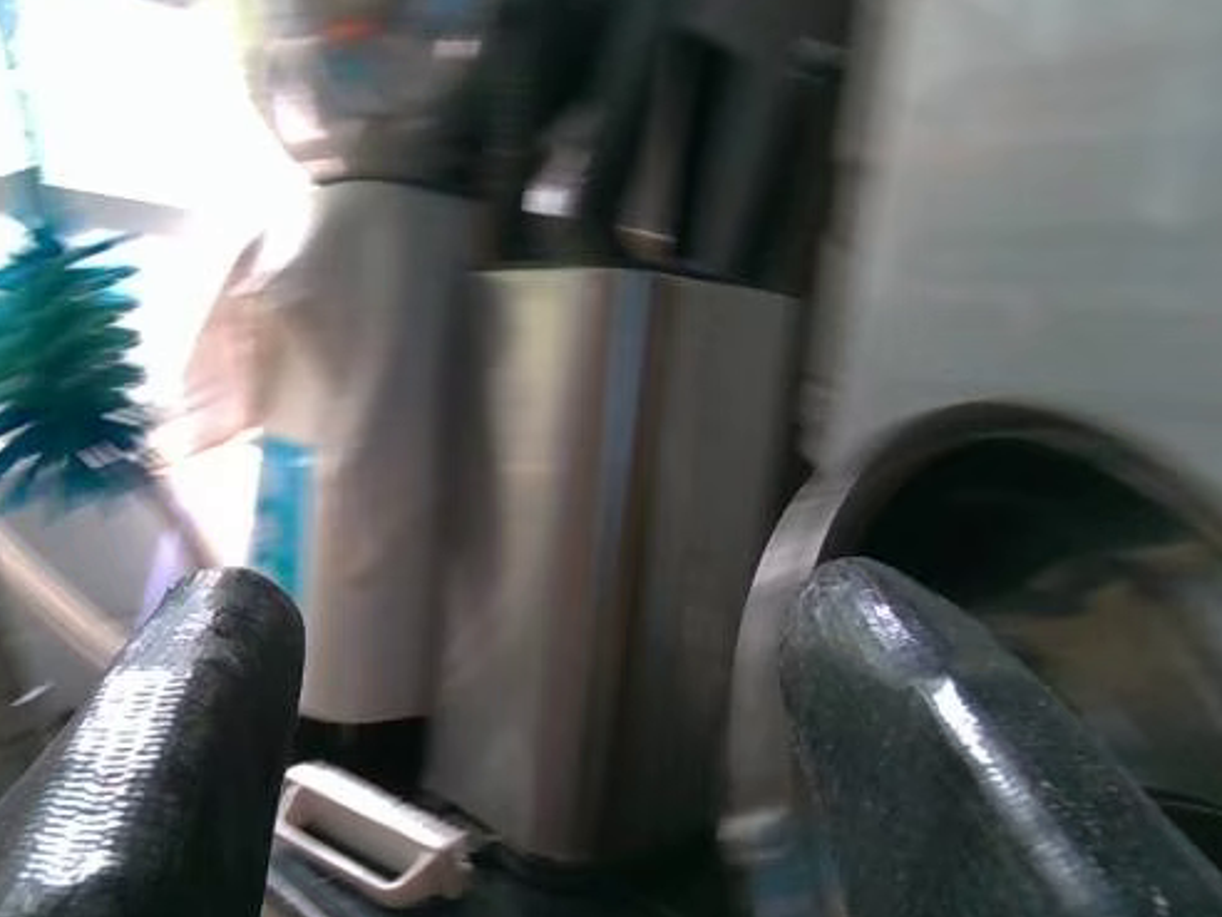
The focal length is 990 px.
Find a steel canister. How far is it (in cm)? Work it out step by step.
Pixel: (599, 542)
Endpoints: (567, 861), (643, 272)
Apparent span = √((643 - 567)² + (861 - 272)²) = 594 px
Physical span ≈ 21.3 cm
Depth = focal length · physical span / apparent span = 990 · 21.3 / 594 = 35.5 cm
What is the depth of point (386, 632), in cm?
40.9
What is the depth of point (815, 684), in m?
0.092
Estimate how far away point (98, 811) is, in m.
0.061
